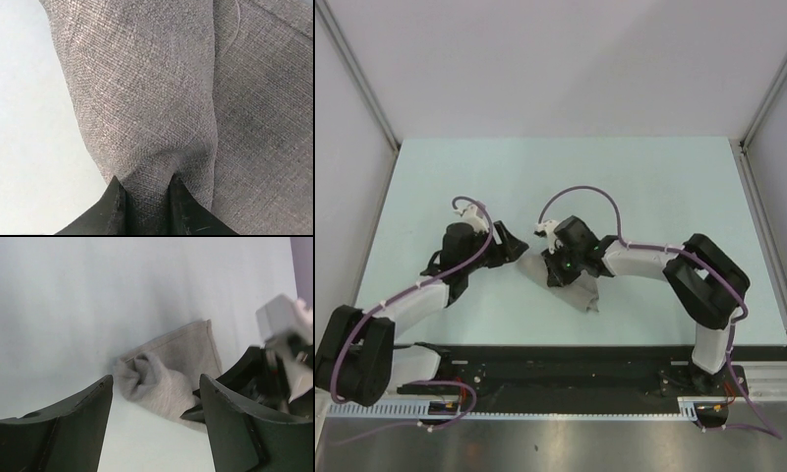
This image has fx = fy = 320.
Query: whats the distance gripper tips -> the napkin near (157, 70)
No need to be exact.
Result: 2 inches
